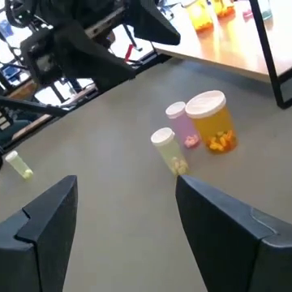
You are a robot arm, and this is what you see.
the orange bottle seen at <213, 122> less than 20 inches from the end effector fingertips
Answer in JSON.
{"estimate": true}

